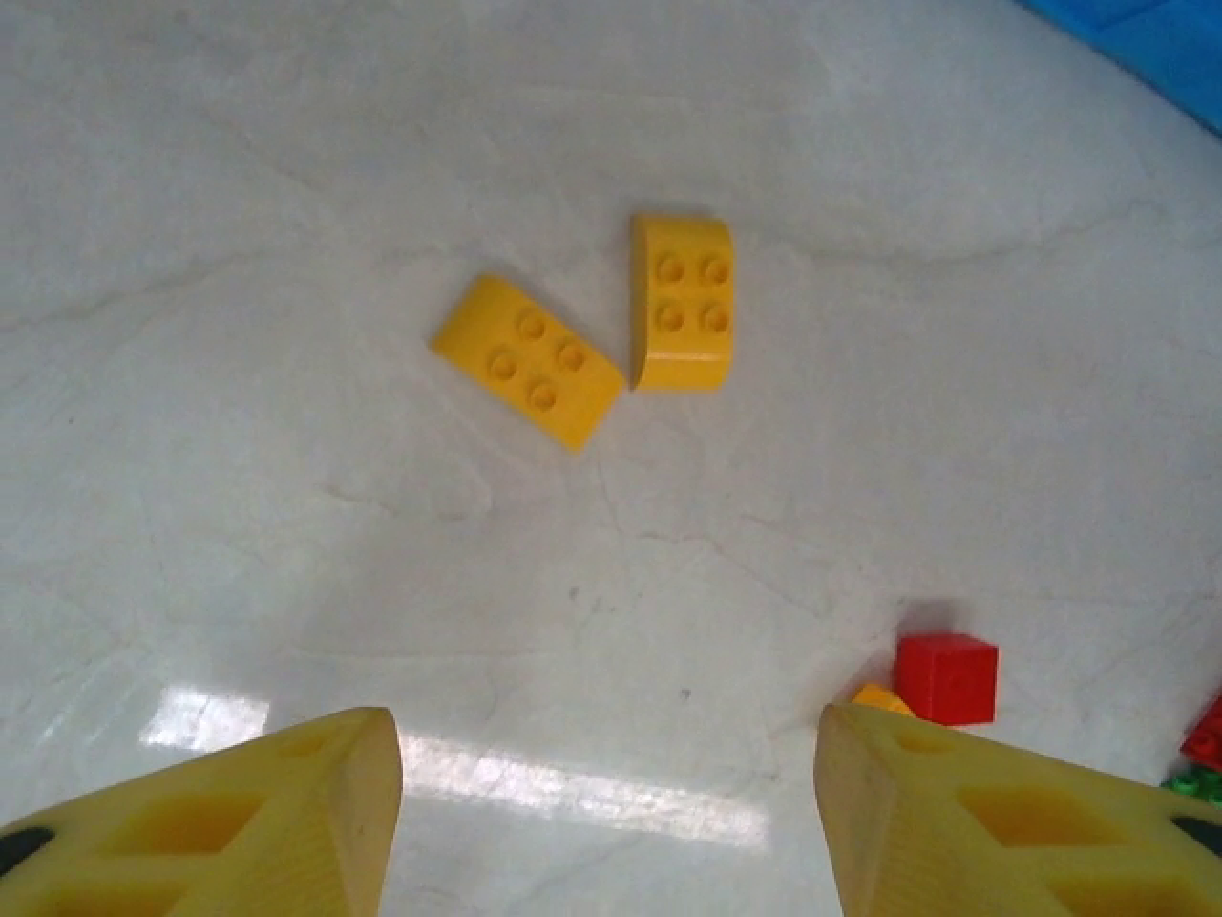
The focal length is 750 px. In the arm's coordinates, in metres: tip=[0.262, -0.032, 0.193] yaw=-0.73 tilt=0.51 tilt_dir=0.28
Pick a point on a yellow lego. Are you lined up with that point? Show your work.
Yellow lego: pixel (680, 253)
Spot straight below the gripper: (458, 549)
Error right in the image ~ 0.073 m
Error up in the image ~ 0.101 m
Image right, in the arm's axes = (cos(yaw), sin(yaw)) = (cos(-0.73), sin(-0.73)) = (0.745, -0.667)
Image up, in the arm's axes = (-sin(yaw), cos(yaw)) = (0.667, 0.745)
Move = error right * image right + error up * image up = 0.073 * (0.745, -0.667) + 0.101 * (0.667, 0.745) = (0.122, 0.027) m
Target = tip + move = (0.262, -0.032) + (0.122, 0.027) = (0.384, -0.005) m
Distance to move = sqrt(0.122**2 + 0.027**2) = 0.125 m
Lined up (within 0.02 m)? 0.125 >= 0.02, so no
